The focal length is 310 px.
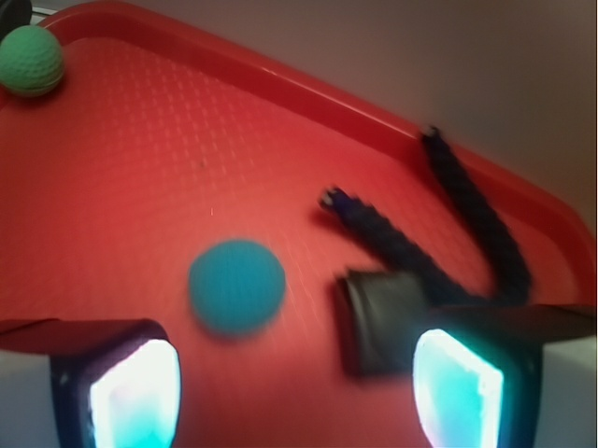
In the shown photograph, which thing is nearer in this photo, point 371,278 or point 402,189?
point 371,278

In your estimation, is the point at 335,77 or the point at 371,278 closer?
the point at 371,278

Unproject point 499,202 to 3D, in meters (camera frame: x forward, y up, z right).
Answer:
(0.193, 0.017, 0.140)

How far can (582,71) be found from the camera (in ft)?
0.42

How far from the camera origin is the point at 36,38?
0.16 meters

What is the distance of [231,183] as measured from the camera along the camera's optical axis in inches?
6.87

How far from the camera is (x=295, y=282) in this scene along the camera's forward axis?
6.34 inches

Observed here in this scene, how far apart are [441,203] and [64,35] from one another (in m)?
0.27

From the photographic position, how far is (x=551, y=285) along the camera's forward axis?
18.4 cm

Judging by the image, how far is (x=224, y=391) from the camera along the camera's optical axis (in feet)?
0.46

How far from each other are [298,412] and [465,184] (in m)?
0.15

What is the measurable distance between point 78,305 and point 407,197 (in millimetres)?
189

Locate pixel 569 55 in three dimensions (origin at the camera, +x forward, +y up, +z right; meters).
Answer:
(0.128, 0.083, 0.137)

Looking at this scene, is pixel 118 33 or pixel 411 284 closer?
pixel 411 284

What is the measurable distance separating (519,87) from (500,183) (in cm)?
6.0

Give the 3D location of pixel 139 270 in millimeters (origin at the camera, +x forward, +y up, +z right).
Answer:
(152, -21, -72)

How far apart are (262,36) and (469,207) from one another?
6.40 inches

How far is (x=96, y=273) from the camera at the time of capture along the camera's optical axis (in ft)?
0.49

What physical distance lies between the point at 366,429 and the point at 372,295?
0.07m

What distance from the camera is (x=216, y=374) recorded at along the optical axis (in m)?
0.14

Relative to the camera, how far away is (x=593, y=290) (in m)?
0.18
